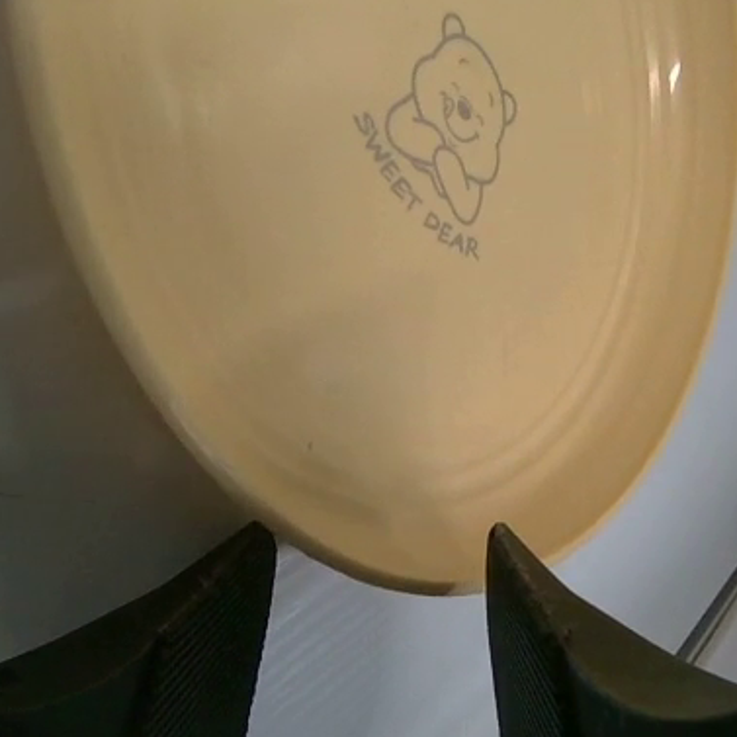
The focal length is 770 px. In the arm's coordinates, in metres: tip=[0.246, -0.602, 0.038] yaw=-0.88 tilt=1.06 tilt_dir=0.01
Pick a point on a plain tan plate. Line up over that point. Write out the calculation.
Plain tan plate: pixel (366, 345)
Going straight down, the gripper lands at: (360, 531)
Error right in the picture ≈ 0.005 m
Error up in the picture ≈ 0.036 m
Picture right, in the arm's axes = (cos(yaw), sin(yaw)) = (cos(-0.88), sin(-0.88)) = (0.637, -0.771)
Picture up, in the arm's axes = (-sin(yaw), cos(yaw)) = (0.771, 0.637)
Move = error right * picture right + error up * picture up = 0.005 * (0.637, -0.771) + 0.036 * (0.771, 0.637) = (0.031, 0.019) m
Goal = tip + move = (0.246, -0.602) + (0.031, 0.019) = (0.277, -0.583) m
Distance to move = sqrt(0.031^2 + 0.019^2) = 0.036 m
Lined up before moving (within 0.02 m)? 0.036 >= 0.02, so no
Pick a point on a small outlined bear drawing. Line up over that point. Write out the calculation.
Small outlined bear drawing: pixel (458, 94)
Going straight down, the gripper lands at: (360, 531)
Error right in the picture ≈ 0.033 m
Error up in the picture ≈ 0.090 m
Picture right, in the arm's axes = (cos(yaw), sin(yaw)) = (cos(-0.88), sin(-0.88)) = (0.637, -0.771)
Picture up, in the arm's axes = (-sin(yaw), cos(yaw)) = (0.771, 0.637)
Move = error right * picture right + error up * picture up = 0.033 * (0.637, -0.771) + 0.090 * (0.771, 0.637) = (0.090, 0.032) m
Goal = tip + move = (0.246, -0.602) + (0.090, 0.032) = (0.336, -0.570) m
Distance to move = sqrt(0.090^2 + 0.032^2) = 0.096 m
Lined up before moving (within 0.02 m)? 0.096 >= 0.02, so no
